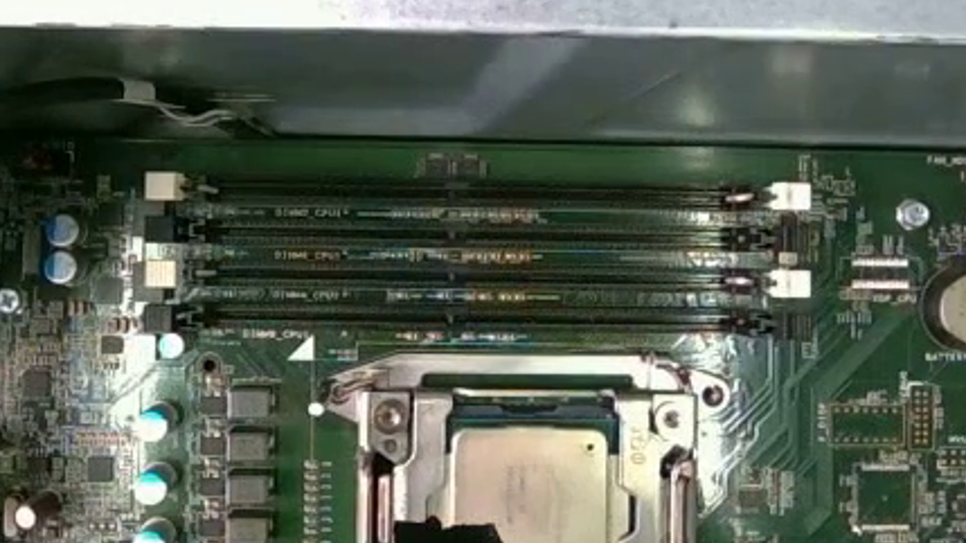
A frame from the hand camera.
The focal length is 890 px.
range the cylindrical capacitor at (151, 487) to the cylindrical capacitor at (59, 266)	5.7 cm
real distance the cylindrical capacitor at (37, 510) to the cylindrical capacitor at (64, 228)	6.7 cm
